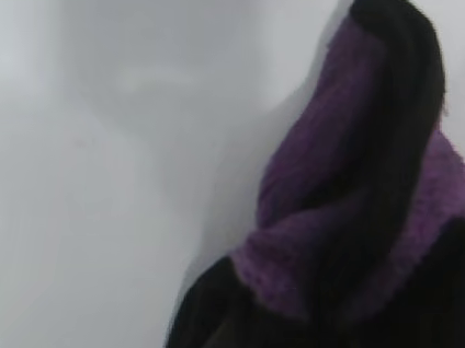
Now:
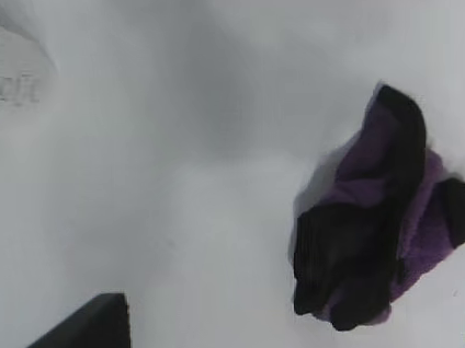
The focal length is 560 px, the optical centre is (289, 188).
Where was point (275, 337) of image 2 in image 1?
out of view
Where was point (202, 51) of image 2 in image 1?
[177, 193]
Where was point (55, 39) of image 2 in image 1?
out of view
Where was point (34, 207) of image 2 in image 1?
out of view
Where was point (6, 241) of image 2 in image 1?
out of view
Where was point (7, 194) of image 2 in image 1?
out of view
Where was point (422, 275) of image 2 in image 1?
out of view
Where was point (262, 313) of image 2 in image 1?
out of view
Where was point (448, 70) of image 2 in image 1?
out of view
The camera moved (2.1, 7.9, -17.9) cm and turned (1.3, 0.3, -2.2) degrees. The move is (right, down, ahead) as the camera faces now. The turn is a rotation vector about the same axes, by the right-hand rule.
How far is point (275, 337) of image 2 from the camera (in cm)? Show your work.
Match in image 1: out of view, so can't triangulate
Depth ~ 31.8 cm
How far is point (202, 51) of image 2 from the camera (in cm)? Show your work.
Match in image 1: (177, 193)
Lens distortion: small
Without the rotation = (177, 193) rotated by (-1.3, -0.3, 2.2) degrees = (174, 201)
Disparity in y = 201 - 51 = 150 px
Pixels from centre = 201 - 188 = 13 px
Depth = (focal length * move down - pixels from centre * move ahead) / disparity = (560 * 7.9 - 13 * (-17.9)) / 150 = (4424 - (-232.7)) / 150 = 4656.7 / 150 = 31.0 cm
